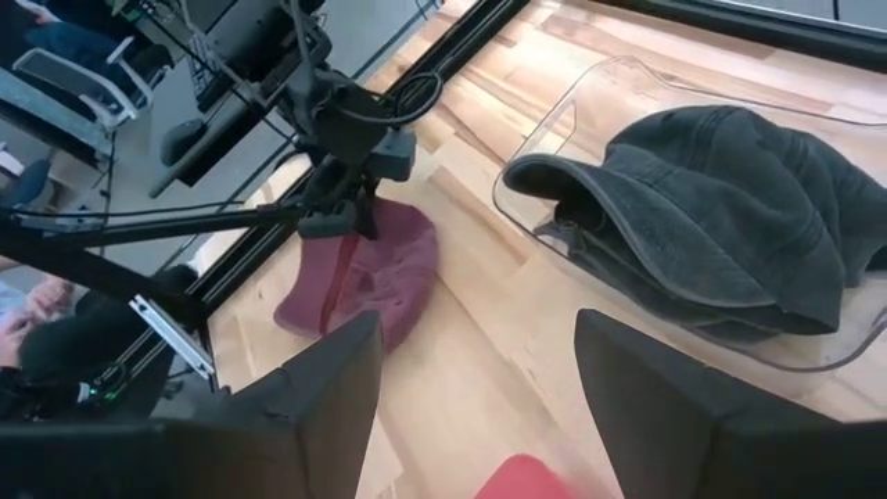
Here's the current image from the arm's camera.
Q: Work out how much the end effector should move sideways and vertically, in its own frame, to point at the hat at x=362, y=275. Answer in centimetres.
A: left: 10.1 cm / down: 15.3 cm
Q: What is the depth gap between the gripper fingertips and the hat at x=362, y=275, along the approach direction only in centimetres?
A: about 38.7 cm
